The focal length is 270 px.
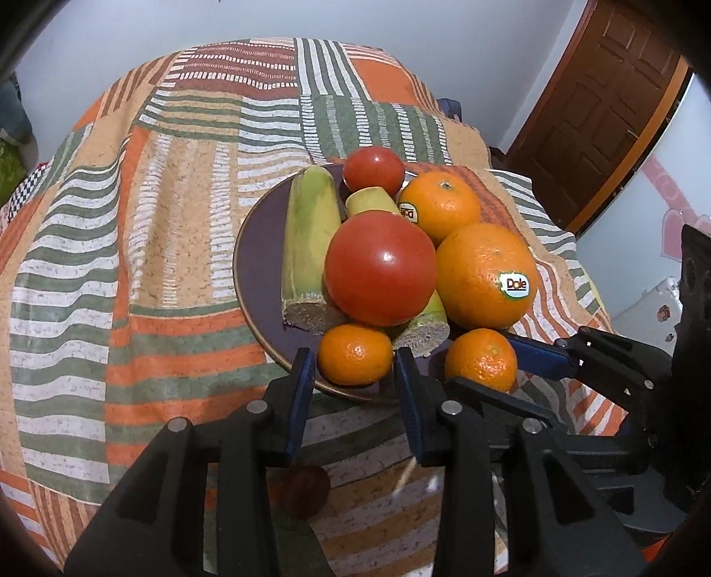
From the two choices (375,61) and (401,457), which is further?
(375,61)

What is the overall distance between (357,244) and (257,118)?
0.28 m

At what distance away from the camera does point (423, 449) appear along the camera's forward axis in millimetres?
63

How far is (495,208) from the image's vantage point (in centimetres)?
25.6

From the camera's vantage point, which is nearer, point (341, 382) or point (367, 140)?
point (341, 382)

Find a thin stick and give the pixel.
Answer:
(407, 475)

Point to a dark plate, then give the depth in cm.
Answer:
(253,275), 15.0 cm

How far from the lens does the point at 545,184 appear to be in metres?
1.51

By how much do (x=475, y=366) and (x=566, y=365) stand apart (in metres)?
0.06

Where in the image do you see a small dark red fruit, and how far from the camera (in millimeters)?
(307, 491), 90 millimeters

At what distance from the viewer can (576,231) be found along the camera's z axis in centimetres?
92.3

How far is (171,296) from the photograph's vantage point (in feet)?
0.44

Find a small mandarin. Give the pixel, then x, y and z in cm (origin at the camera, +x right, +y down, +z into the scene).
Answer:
(356, 354), at (0.0, 2.9, 11.2)

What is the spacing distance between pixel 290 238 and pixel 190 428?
0.11 meters

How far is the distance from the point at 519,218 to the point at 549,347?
20.8 cm

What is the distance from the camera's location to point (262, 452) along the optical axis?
0.209 ft

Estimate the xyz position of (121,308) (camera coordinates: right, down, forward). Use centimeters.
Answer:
(-15.1, 1.4, 12.7)

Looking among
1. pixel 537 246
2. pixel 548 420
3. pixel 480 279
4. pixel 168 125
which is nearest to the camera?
pixel 548 420

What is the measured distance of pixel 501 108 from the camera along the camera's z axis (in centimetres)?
143.0

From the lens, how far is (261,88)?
0.29 meters

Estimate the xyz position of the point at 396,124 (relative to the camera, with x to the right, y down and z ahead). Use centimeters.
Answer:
(5.5, -22.5, 32.8)
